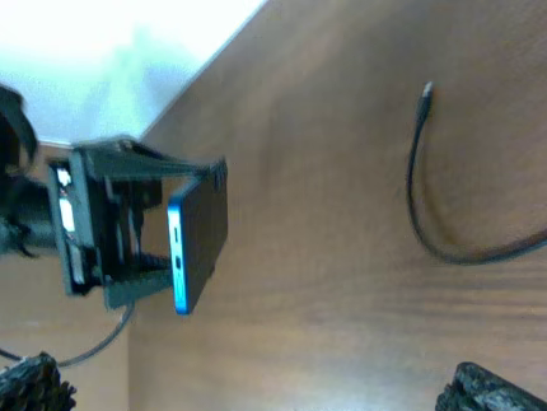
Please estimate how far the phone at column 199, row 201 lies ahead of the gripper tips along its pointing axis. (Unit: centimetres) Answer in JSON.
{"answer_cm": 17}

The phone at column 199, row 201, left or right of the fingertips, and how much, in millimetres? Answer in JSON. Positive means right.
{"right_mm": -39}

